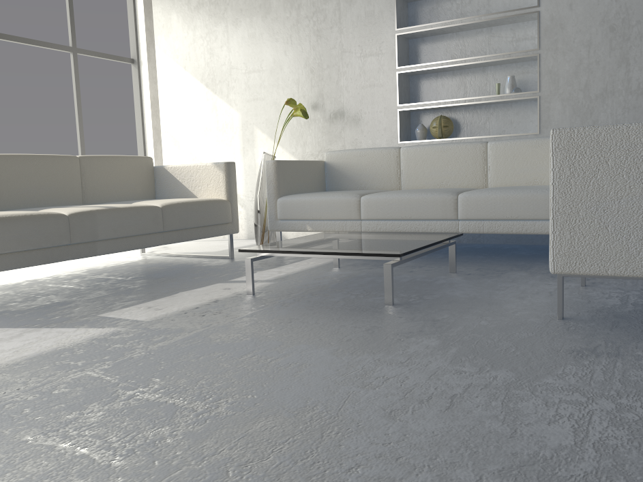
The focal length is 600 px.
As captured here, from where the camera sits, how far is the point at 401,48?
4.16 metres

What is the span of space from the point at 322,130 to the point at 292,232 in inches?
32.3

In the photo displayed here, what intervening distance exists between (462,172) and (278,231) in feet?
3.93

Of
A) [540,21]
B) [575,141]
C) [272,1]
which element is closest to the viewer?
[575,141]

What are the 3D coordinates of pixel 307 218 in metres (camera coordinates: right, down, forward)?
(-0.08, -0.13, 3.62)

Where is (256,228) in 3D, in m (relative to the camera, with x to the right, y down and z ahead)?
(-0.45, -0.09, 4.23)

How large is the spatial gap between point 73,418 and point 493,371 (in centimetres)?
94

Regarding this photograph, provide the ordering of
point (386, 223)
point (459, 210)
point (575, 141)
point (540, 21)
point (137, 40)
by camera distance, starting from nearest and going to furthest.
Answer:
point (575, 141)
point (459, 210)
point (386, 223)
point (540, 21)
point (137, 40)

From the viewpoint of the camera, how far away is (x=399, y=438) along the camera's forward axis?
110cm

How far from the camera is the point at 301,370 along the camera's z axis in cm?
151

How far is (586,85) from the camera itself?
11.6 feet

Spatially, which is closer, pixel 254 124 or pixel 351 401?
pixel 351 401

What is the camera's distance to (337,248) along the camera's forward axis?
2423mm

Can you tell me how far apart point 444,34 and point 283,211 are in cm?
170

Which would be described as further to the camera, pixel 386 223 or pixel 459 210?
pixel 386 223

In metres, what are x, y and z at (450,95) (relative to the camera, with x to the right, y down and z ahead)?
(0.89, -1.01, 4.17)

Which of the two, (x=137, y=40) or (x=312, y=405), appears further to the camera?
(x=137, y=40)

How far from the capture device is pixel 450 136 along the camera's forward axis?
13.8ft

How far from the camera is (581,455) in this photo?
1.00 meters

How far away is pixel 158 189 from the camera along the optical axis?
12.9ft

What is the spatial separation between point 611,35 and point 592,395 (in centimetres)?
288

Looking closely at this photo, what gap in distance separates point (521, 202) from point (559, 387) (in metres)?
1.81

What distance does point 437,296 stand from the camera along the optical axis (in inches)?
92.1
